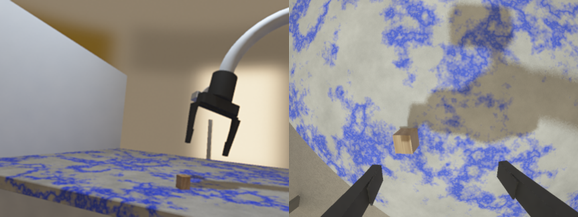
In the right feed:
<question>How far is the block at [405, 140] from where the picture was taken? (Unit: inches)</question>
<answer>Approximately 9.0 in.</answer>
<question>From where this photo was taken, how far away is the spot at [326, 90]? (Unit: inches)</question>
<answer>Approximately 10.9 in.</answer>
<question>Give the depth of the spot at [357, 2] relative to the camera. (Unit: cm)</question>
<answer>Approximately 23.4 cm.</answer>
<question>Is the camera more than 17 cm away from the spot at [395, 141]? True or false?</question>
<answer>True.</answer>
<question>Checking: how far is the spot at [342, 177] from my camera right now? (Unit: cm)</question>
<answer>Approximately 31.3 cm.</answer>
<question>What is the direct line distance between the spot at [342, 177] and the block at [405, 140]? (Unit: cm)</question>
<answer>Approximately 19.4 cm.</answer>
